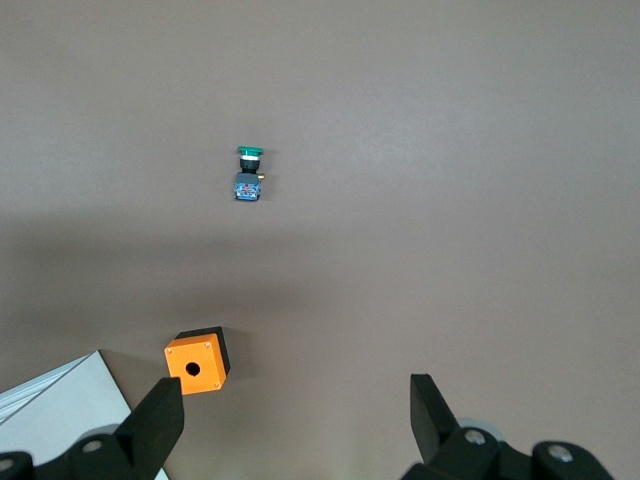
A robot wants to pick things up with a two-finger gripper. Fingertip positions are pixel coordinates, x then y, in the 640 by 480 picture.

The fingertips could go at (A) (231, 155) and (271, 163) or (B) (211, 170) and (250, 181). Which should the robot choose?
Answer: A

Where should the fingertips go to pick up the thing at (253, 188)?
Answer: [[233, 171], [271, 176]]

